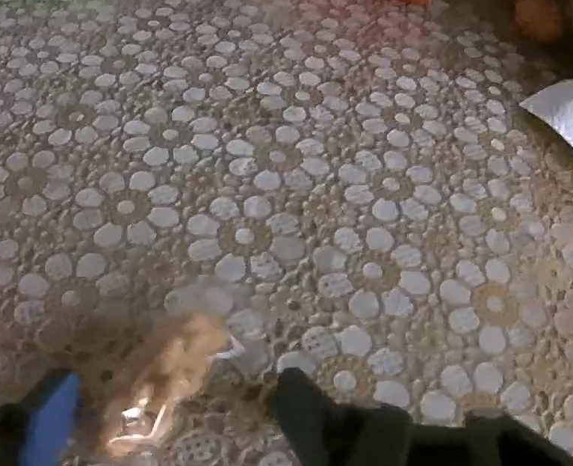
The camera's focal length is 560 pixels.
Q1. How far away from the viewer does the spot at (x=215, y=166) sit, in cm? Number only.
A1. 23.0

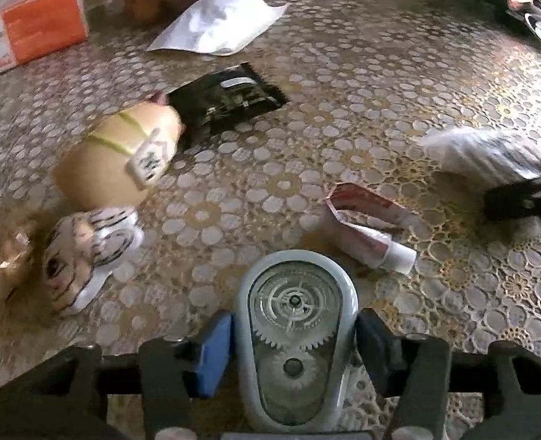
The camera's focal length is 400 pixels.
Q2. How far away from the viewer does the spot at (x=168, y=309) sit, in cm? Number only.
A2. 17.8

